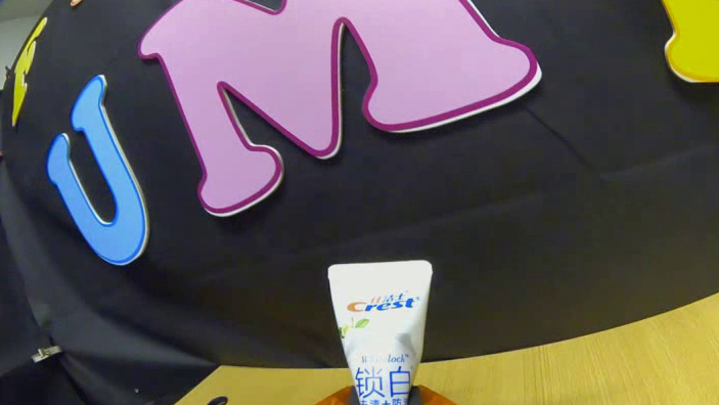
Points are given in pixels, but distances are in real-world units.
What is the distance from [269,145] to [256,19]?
0.145 meters

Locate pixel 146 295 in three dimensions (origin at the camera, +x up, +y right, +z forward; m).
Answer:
(-0.186, -0.416, 0.516)

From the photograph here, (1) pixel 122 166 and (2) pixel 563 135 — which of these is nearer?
(2) pixel 563 135

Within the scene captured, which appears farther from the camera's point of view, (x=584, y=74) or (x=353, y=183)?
(x=353, y=183)

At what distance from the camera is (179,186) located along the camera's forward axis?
359 millimetres

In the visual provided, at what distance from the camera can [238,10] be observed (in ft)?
0.839

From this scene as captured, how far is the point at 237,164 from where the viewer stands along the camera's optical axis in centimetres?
31.6

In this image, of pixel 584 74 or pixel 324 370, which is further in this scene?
pixel 324 370

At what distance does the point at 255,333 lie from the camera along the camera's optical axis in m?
0.477

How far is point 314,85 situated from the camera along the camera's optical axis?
0.881 feet

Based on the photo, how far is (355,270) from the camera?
0.154 m

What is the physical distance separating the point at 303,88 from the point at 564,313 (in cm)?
37.7

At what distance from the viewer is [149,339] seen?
57.9 cm

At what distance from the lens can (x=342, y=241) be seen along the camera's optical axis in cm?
33.2

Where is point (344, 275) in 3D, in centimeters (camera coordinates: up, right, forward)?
(-3.9, -0.8, 15.3)

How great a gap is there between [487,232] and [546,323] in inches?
6.40

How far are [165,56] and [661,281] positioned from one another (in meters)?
0.628

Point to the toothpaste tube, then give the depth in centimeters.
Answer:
(382, 343), 12.5 centimeters
